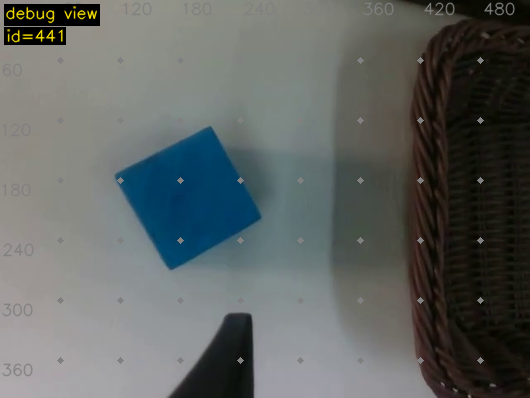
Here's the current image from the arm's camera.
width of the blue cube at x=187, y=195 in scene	0.05 m
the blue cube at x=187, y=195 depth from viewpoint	0.23 m
